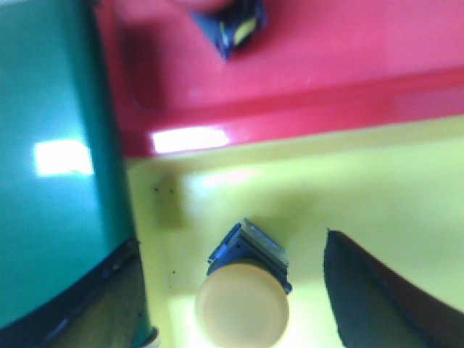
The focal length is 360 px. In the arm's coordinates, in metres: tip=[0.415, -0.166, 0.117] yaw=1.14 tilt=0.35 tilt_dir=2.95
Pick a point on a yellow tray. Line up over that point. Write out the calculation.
Yellow tray: pixel (386, 185)
Where the gripper would land: (251, 214)
Gap right in the picture ~ 0.078 m
Gap up in the picture ~ 0.017 m
Picture right, in the arm's axes = (cos(yaw), sin(yaw)) = (cos(1.14), sin(1.14)) = (0.418, 0.909)
Picture up, in the arm's axes = (-sin(yaw), cos(yaw)) = (-0.909, 0.418)
Move = gap right * picture right + gap up * picture up = 0.078 * (0.418, 0.909) + 0.017 * (-0.909, 0.418) = (0.017, 0.078) m
New position = tip + move = (0.415, -0.166) + (0.017, 0.078) = (0.432, -0.088) m
Length of the move = sqrt(0.017**2 + 0.078**2) = 0.080 m
Lined up already (within 0.02 m)? 0.080 >= 0.02, so no
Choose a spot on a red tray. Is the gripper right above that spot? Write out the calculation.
Red tray: pixel (332, 65)
Where the gripper would land: (251, 214)
Gap right in the picture ~ 0.047 m
Gap up in the picture ~ 0.084 m
Picture right, in the arm's axes = (cos(yaw), sin(yaw)) = (cos(1.14), sin(1.14)) = (0.418, 0.909)
Picture up, in the arm's axes = (-sin(yaw), cos(yaw)) = (-0.909, 0.418)
Move = gap right * picture right + gap up * picture up = 0.047 * (0.418, 0.909) + 0.084 * (-0.909, 0.418) = (-0.057, 0.078) m
New position = tip + move = (0.415, -0.166) + (-0.057, 0.078) = (0.358, -0.088) m
Length of the move = sqrt((-0.057)**2 + 0.078**2) = 0.097 m
Lined up (within 0.02 m)? 0.097 >= 0.02, so no
